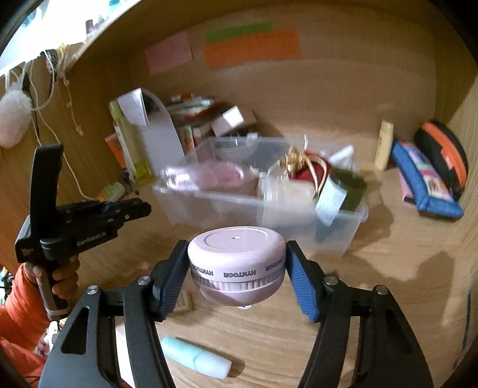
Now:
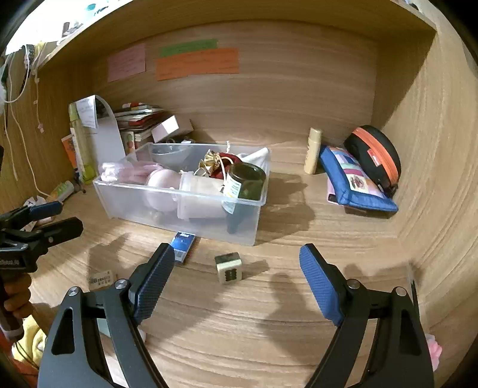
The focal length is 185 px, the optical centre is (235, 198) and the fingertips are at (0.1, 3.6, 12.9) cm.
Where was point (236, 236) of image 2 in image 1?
[324, 246]
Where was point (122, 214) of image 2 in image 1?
[188, 220]
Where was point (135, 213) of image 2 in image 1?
[204, 220]
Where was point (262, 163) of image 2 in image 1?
[349, 164]
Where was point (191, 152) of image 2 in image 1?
[259, 146]
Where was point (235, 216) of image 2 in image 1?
[330, 227]
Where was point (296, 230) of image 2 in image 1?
[380, 237]
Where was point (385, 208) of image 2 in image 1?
[455, 214]
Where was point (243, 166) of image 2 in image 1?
[342, 173]
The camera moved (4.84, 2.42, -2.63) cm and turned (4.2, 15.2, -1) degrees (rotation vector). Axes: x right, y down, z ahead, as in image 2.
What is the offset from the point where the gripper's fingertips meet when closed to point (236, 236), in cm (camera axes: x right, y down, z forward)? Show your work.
Match in image 1: (324, 246)
Lens distortion: too large to triangulate
Estimated depth ≈ 22.7 cm
Right of the camera = (x − centre x) × depth ÷ focal length = (236 − 235) × 22.7 ÷ 185 = 0.1 cm
Down from the camera = (y − centre y) × depth ÷ focal length = (236 − 198) × 22.7 ÷ 185 = 4.7 cm
From the fingertips = (right, down, depth) − fingertips = (0.1, 4.7, 22.7) − (0.1, 3.6, 12.9) = (0.0, 1.1, 9.8) cm
Between the fingers? no
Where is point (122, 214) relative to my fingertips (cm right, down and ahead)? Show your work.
Match in image 1: (188, 220)
Lens distortion: noticeable, but triangulation still works here
Corrected for the turn = (188, 220) rotated by (-4.2, -15.2, 1) degrees = (129, 236)
Disparity in y = 236 − 214 = 22 px
Pixels from centre = 236 − 198 = 38 px
Depth = (focal length × move down − pixels from centre × move ahead) ÷ disparity = (185 × 2.42 − 38 × (-2.63)) ÷ 22 = (447.7 − (-99.94)) ÷ 22 = 547.64 ÷ 22 = 24.9 cm
Right of the camera ≈ -17.8 cm
Down from the camera ≈ 2.4 cm
From the fingertips = (right, down, depth) − fingertips = (-17.8, 2.4, 24.9) − (0.1, 3.6, 12.9) = (-17.9, -1.2, 12.0) cm
Between the fingers? no
